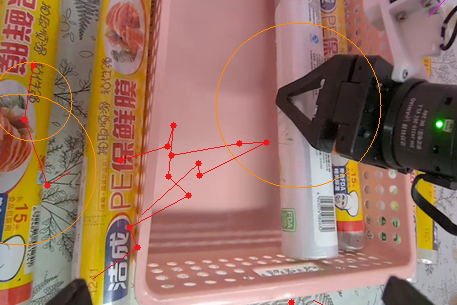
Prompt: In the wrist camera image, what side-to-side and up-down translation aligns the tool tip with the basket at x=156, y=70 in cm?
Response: Left: 5.8 cm / up: 2.2 cm.

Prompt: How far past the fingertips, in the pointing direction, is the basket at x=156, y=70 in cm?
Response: 13.0 cm.

